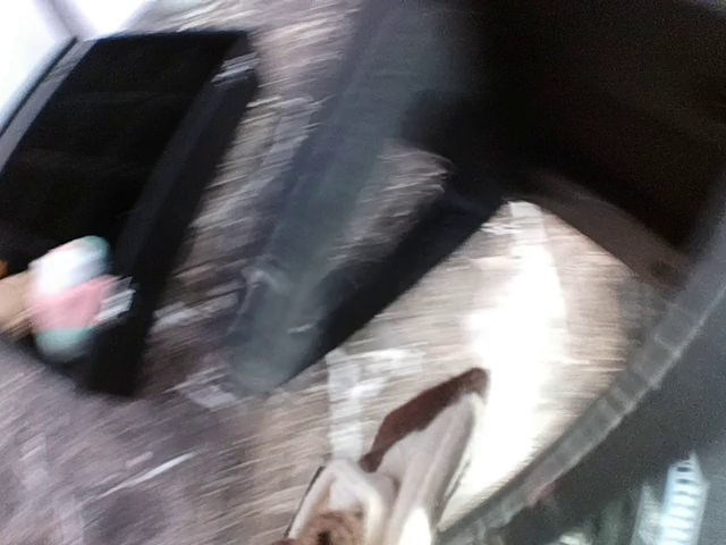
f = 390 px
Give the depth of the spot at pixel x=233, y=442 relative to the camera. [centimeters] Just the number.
25.7

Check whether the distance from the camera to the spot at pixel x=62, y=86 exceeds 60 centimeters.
No

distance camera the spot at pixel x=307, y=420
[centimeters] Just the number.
26.6

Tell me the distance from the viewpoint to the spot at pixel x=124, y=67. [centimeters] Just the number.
34.6

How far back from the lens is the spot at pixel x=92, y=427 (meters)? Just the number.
0.251

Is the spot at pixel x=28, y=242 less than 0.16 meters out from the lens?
No

